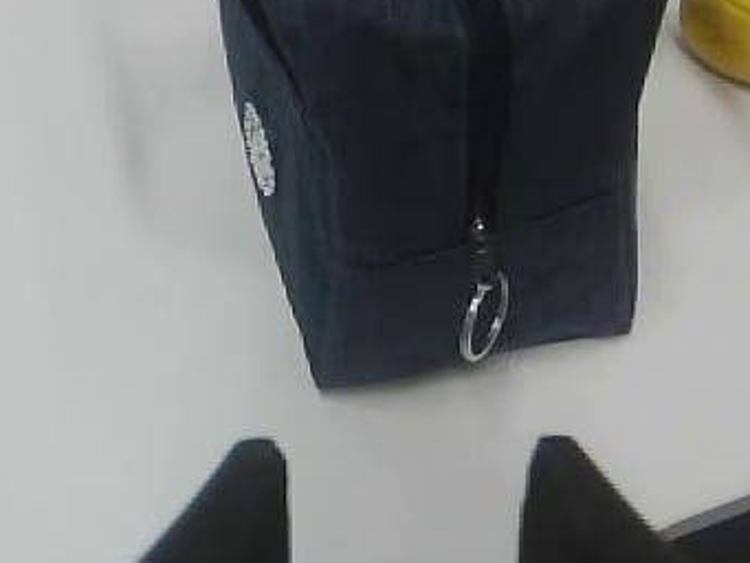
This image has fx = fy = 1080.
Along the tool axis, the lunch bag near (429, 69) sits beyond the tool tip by 0.15 m.
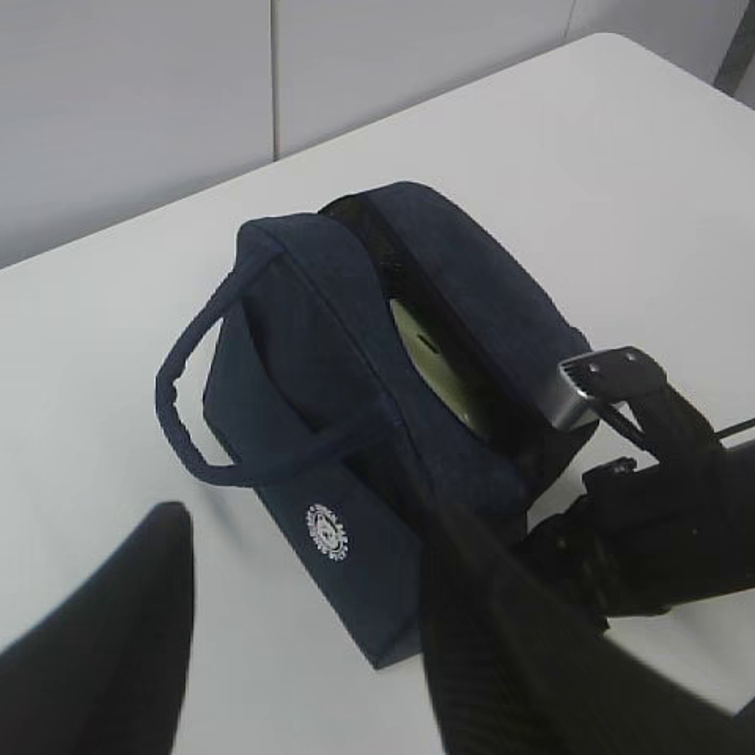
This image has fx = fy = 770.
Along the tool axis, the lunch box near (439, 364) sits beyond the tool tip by 0.27 m.
